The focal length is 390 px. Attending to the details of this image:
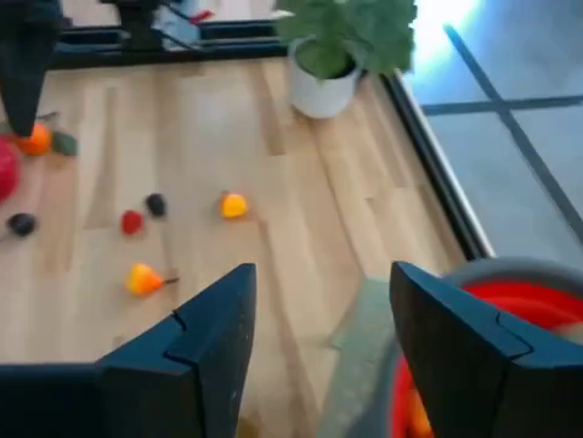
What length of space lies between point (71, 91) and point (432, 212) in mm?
525

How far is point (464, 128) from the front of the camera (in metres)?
1.807

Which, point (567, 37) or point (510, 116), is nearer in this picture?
point (510, 116)

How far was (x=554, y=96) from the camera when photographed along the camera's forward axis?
1.992 m

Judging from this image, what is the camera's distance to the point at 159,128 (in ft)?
1.759

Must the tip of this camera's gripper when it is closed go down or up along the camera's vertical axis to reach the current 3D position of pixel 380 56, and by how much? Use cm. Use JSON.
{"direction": "up", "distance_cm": 18.8}

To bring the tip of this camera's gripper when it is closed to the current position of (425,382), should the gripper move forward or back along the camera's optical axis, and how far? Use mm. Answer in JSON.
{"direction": "back", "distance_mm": 23}

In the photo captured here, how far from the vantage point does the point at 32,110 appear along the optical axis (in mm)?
243

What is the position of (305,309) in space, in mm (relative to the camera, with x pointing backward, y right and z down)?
(-426, 15, 97)

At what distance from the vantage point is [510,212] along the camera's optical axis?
1.585 metres

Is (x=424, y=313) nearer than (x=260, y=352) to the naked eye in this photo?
Yes

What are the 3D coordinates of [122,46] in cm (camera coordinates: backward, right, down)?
(-58.6, -25.3, -25.6)

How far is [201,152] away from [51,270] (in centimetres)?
22.1

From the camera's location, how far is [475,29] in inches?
88.08

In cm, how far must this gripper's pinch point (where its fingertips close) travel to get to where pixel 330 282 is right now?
34.1

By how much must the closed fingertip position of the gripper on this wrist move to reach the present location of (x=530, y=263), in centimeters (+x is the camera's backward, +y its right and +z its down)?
(-12.1, 12.9, 0.8)

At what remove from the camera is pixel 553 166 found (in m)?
1.743

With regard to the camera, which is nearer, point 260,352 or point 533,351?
point 533,351

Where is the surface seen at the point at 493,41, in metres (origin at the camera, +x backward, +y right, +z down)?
(-2.190, 1.136, -0.992)

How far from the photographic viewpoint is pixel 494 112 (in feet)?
6.195

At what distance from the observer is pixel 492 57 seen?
2.116 meters

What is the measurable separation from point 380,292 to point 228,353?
23.7 centimetres

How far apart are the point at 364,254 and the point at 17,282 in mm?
376

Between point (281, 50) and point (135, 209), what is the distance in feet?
1.140

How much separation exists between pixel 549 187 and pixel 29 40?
1912 mm

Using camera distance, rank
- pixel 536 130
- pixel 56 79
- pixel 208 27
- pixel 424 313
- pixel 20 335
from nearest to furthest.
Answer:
pixel 424 313, pixel 20 335, pixel 56 79, pixel 208 27, pixel 536 130

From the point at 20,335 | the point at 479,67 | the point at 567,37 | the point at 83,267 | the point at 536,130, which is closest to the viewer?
the point at 20,335
